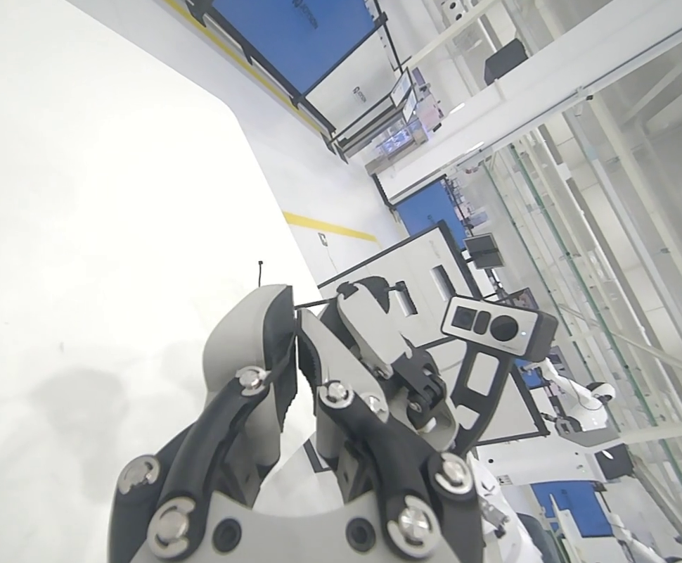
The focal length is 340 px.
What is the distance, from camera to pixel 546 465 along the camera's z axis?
2083 mm

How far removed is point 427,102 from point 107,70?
4.17 m

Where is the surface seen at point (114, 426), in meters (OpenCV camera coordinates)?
(-0.159, 0.101, 0.193)

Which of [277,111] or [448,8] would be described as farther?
[448,8]

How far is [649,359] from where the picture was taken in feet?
13.63

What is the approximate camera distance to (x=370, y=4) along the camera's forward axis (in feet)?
8.38

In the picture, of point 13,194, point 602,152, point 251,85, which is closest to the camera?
point 13,194

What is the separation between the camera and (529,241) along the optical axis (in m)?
4.51

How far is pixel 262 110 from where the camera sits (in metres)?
2.28

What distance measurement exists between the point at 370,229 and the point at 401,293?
7.864 ft

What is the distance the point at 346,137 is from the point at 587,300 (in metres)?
3.53

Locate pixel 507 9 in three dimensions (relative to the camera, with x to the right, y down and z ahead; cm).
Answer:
(179.1, -298.6, 402.4)

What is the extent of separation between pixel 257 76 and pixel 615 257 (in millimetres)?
4406

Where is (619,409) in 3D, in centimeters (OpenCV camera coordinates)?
(343.0, 160.0, 428.3)

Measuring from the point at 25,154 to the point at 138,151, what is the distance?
0.406 feet

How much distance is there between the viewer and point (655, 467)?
13.054 ft

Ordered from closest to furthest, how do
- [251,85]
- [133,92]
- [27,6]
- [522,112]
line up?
[27,6]
[133,92]
[251,85]
[522,112]

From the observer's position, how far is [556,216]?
4.40m

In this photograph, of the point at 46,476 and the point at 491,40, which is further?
the point at 491,40

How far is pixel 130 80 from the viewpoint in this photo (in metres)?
0.38

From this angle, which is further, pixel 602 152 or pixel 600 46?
pixel 602 152

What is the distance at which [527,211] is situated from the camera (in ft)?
14.78

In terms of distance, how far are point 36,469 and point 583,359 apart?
5.39 m
